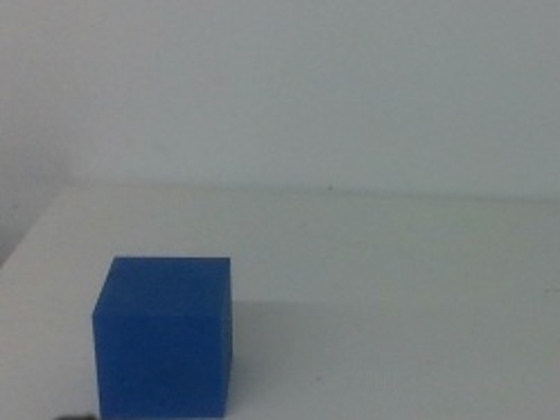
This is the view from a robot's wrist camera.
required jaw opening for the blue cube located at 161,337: 5.5 centimetres
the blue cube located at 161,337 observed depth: 41.7 centimetres
